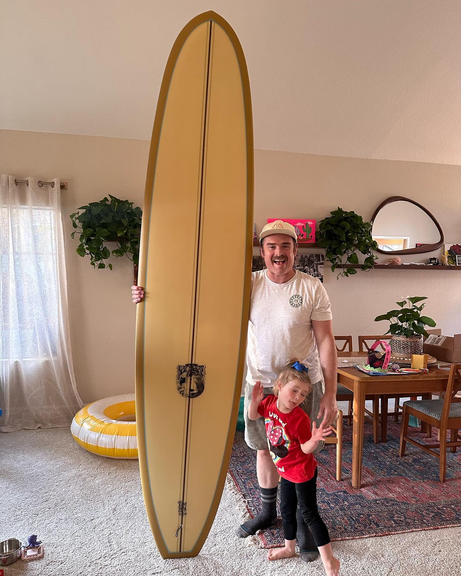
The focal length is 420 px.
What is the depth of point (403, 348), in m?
2.71
